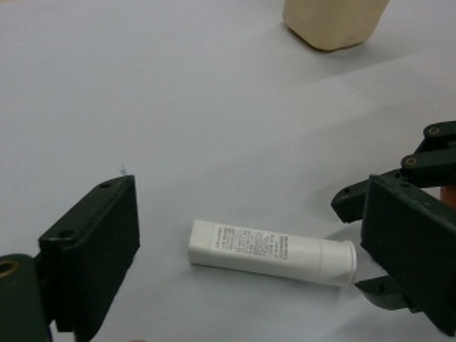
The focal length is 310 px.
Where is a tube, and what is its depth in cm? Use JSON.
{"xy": [270, 251], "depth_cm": 16.4}
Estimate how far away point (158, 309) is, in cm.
16.1
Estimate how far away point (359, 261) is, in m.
0.19
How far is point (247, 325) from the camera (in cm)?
16.0
